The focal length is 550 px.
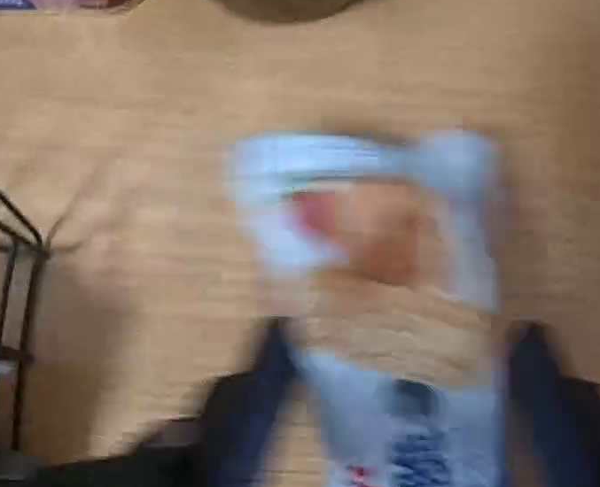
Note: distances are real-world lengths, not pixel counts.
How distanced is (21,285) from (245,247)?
2.18 inches

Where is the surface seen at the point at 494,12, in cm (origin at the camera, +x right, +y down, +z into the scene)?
(4.8, -5.8, 12.1)

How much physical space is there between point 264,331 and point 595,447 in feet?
0.208

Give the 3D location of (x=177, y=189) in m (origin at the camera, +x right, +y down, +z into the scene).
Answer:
(-0.027, -0.011, 0.117)

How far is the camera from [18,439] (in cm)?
10.8

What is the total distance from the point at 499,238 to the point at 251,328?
0.054 meters

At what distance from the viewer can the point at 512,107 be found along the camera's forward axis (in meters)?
0.114

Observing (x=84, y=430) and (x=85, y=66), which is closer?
(x=84, y=430)

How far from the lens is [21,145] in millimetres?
124

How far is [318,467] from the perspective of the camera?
10.2 centimetres

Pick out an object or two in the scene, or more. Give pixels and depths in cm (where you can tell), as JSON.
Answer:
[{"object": "table", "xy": [584, 110], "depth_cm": 11.2}, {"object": "blurred snack packet", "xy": [407, 358]}]

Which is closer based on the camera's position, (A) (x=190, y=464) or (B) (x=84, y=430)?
(A) (x=190, y=464)

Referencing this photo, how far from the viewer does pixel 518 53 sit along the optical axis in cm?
11.7

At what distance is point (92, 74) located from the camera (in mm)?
127

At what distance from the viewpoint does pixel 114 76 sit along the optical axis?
126 millimetres

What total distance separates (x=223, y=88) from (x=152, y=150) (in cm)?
2.2

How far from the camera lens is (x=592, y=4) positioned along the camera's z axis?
4.67 inches

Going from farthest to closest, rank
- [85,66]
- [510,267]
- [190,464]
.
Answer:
[85,66], [510,267], [190,464]
